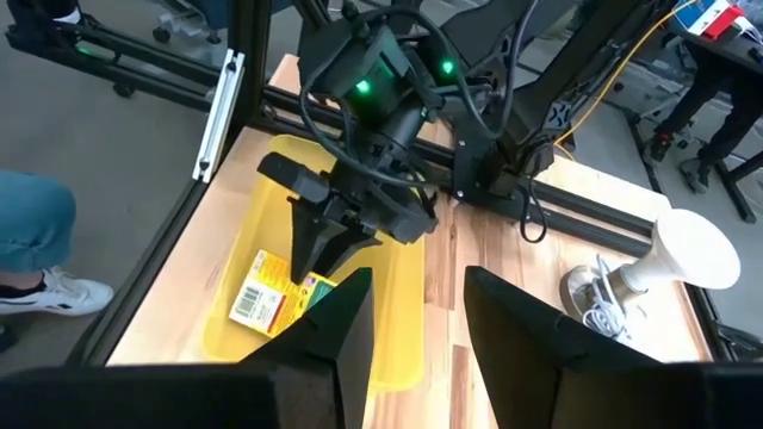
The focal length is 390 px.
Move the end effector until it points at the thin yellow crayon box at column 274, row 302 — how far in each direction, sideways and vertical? That's 4.8 inches left and 6.0 inches down.
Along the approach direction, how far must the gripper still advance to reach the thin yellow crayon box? Roughly 8.9 inches.
